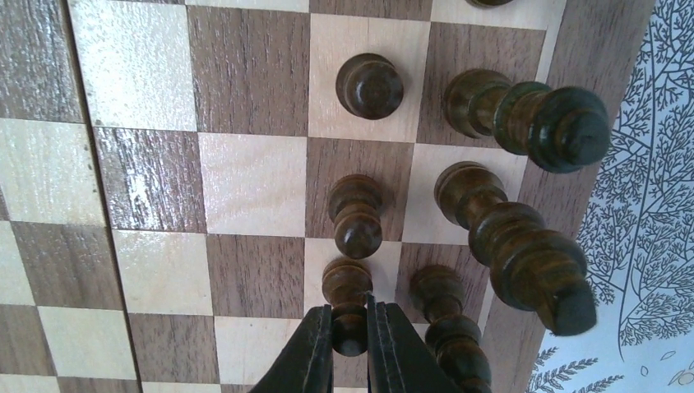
what is distance between the surface at column 516, row 348 and the surface at column 315, row 337
approx. 88 millimeters
What depth would a depth sensor at the camera report for the surface at column 71, row 190?
approx. 101 millimeters
Please tell me the depth of the surface at column 562, row 39 as seen from the camera.
approx. 89 millimeters
Say the depth of the surface at column 403, row 175.
approx. 101 millimeters
